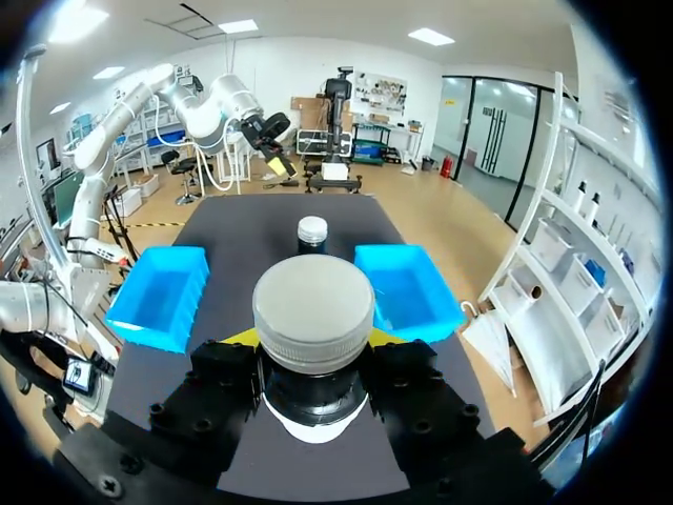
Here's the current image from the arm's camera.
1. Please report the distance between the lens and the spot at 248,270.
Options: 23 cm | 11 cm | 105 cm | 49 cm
49 cm
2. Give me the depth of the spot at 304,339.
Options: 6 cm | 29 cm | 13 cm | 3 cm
6 cm
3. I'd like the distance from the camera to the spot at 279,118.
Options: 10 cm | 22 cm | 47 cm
47 cm
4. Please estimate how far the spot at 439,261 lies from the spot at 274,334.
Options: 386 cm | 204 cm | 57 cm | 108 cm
204 cm
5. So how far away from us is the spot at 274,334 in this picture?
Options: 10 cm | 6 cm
6 cm
